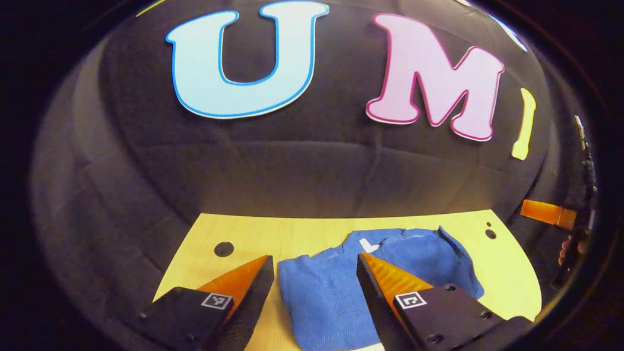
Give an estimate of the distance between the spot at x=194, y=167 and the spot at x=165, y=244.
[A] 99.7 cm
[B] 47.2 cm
[B]
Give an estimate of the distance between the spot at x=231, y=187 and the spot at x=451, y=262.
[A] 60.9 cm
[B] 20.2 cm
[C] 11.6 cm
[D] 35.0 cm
[A]
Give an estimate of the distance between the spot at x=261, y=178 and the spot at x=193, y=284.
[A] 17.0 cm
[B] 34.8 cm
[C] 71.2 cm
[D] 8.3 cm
[B]
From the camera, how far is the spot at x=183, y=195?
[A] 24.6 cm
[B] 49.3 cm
[B]
